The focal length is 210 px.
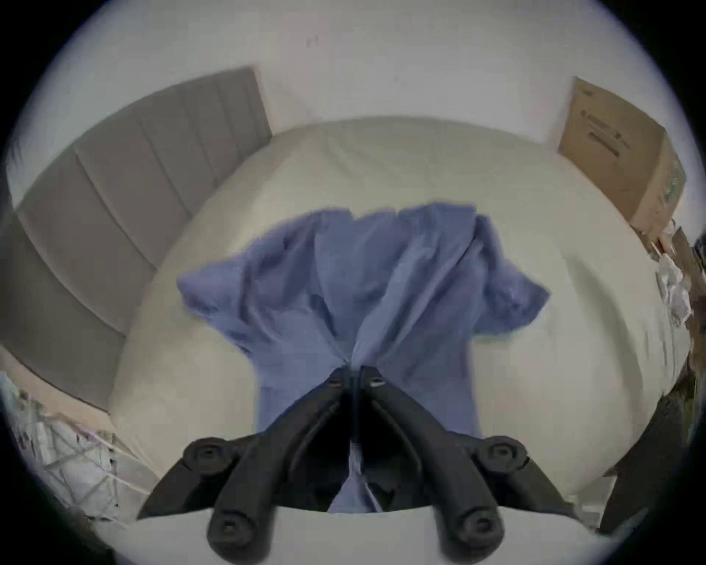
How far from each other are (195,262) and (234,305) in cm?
17.1

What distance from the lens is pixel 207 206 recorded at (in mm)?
386

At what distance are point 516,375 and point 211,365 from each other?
328 millimetres

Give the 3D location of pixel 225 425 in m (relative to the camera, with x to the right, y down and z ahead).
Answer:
(-0.130, 0.143, 0.154)

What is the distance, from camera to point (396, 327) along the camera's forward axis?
193mm

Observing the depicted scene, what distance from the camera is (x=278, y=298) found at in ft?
0.703

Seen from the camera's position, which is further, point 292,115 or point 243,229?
point 292,115

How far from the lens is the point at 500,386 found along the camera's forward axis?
0.512ft

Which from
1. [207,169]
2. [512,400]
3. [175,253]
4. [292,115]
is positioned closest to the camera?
[512,400]

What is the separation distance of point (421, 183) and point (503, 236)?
171 mm

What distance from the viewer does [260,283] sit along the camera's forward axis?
0.219 m

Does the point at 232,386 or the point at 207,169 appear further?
the point at 207,169

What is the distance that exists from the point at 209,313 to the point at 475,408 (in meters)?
0.305

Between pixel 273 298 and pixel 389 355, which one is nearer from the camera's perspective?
pixel 389 355

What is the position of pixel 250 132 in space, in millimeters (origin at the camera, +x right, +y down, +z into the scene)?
(-387, -569, 589)

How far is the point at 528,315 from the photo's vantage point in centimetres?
19.1

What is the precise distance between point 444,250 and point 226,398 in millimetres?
298

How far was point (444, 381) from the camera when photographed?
0.560 feet

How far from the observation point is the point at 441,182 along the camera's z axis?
0.343 metres

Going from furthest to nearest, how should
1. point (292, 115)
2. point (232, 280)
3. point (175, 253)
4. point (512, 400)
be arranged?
point (292, 115), point (175, 253), point (232, 280), point (512, 400)

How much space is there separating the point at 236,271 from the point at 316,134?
590mm

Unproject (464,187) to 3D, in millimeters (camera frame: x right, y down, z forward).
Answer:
(211, -182, 334)

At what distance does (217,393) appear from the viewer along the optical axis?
17.3 centimetres
